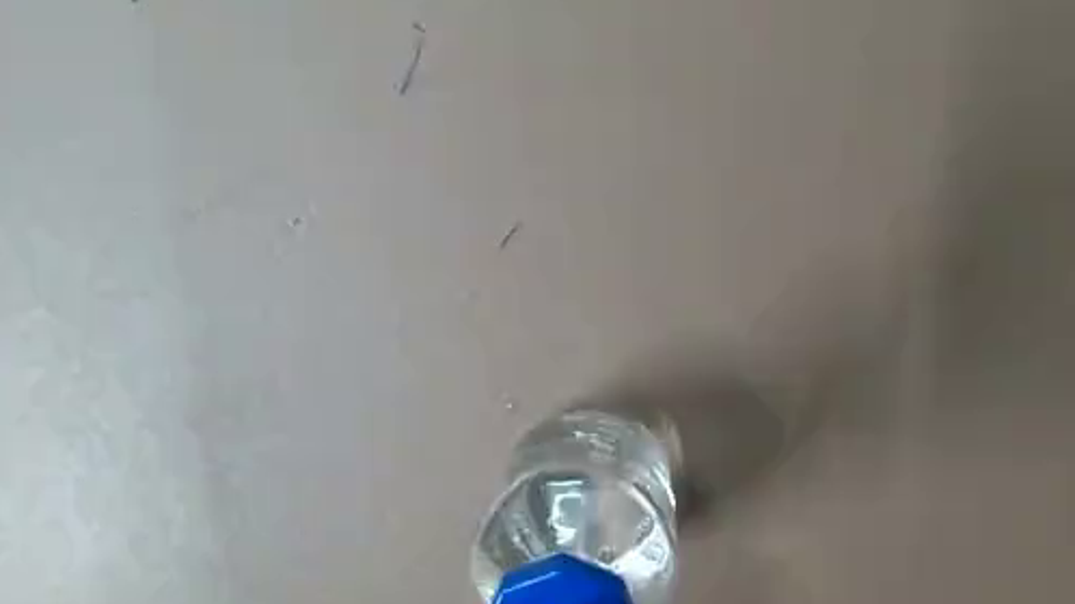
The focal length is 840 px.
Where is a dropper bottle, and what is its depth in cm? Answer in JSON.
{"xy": [575, 518], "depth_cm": 21.2}
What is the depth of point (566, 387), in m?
0.275
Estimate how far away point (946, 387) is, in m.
0.271
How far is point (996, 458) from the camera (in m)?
0.276
